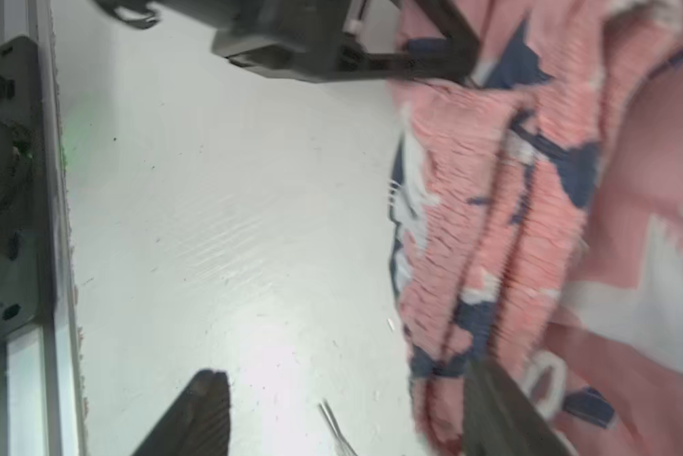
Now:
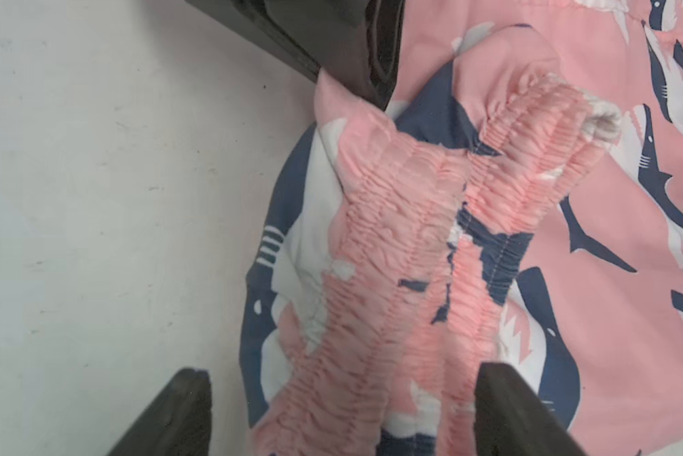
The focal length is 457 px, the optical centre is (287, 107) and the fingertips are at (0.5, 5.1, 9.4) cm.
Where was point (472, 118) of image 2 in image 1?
[539, 53]
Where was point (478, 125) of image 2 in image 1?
[542, 57]
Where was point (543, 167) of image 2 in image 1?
[585, 77]
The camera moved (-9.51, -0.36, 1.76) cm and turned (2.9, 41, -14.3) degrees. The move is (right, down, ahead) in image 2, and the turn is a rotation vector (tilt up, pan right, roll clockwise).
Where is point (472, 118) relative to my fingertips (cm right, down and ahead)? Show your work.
Match in image 1: (539, 53)
Lens distortion: small
With the camera's turn undone = (539, 53) rotated by (-2.9, -41, 14.3) degrees = (194, 99)
Shift in x = 194 - 472 = -278 px
Pixels from centre = 194 - 287 = -93 px
Depth = (focal length · move right - pixels from centre · move ahead) / shift = (457 · (-9.51) - (-93) · 1.76) / (-278) = (-4346.07 - (-163.68)) / (-278) = -4182.39 / (-278) = 15.0 cm
Right of the camera = (x - centre x) · depth / focal length = (472 - 287) · 15.0 / 457 = 6.1 cm
Down from the camera = (y - centre y) · depth / focal length = (118 - 107) · 15.0 / 457 = 0.4 cm
From the fingertips = (right, down, depth) - fingertips = (6.1, 0.4, 15.0) - (0.5, 5.1, 9.4) = (5.6, -4.7, 5.6) cm
Between the fingers? no
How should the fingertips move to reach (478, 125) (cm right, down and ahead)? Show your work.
Match in image 1: (542, 57)
Lens distortion: small
With the camera's turn undone = (542, 57) rotated by (-2.9, -41, 14.3) degrees = (195, 103)
Shift in x = 195 - 478 = -283 px
Pixels from centre = 195 - 287 = -92 px
Depth = (focal length · move right - pixels from centre · move ahead) / shift = (457 · (-9.51) - (-92) · 1.76) / (-283) = (-4346.07 - (-161.92)) / (-283) = -4184.15 / (-283) = 14.8 cm
Right of the camera = (x - centre x) · depth / focal length = (478 - 287) · 14.8 / 457 = 6.2 cm
Down from the camera = (y - centre y) · depth / focal length = (125 - 107) · 14.8 / 457 = 0.6 cm
From the fingertips = (right, down, depth) - fingertips = (6.2, 0.6, 14.8) - (0.5, 5.1, 9.4) = (5.7, -4.5, 5.4) cm
Between the fingers? no
